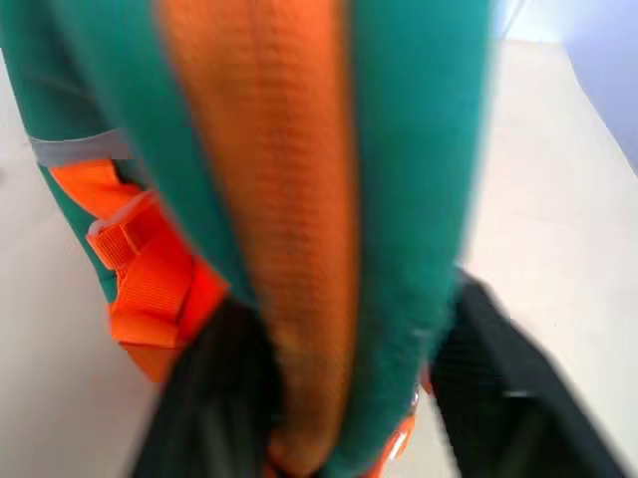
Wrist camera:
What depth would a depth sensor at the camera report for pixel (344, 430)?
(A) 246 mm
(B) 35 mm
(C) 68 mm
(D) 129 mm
(C) 68 mm
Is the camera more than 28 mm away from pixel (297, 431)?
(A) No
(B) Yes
(B) Yes
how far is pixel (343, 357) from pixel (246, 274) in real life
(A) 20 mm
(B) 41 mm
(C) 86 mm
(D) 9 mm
(A) 20 mm
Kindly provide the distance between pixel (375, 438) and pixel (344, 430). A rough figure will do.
6 mm
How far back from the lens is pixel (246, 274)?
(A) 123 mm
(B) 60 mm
(B) 60 mm
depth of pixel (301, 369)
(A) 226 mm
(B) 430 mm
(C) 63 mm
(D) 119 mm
(C) 63 mm
